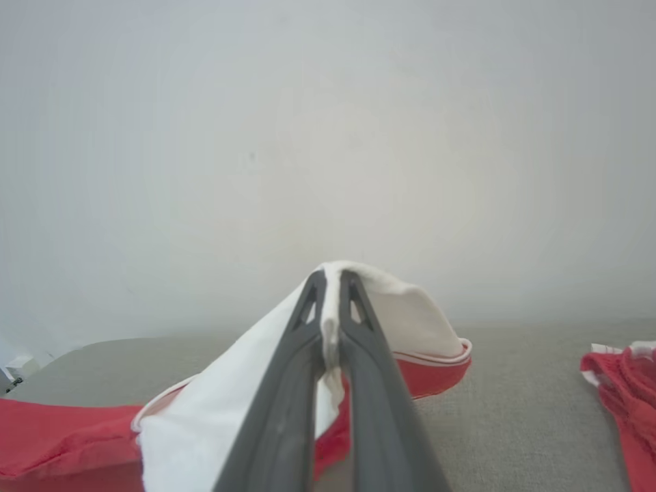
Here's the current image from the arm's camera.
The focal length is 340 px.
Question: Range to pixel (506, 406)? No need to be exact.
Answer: 26 centimeters

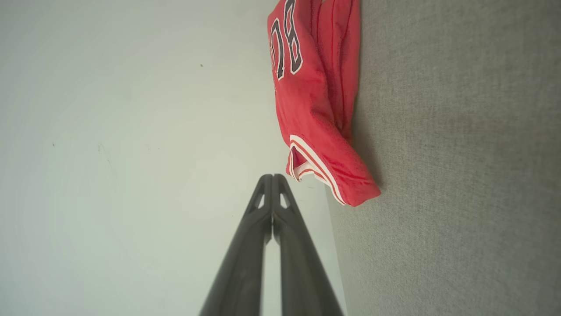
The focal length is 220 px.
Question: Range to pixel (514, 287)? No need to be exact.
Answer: 11 centimeters

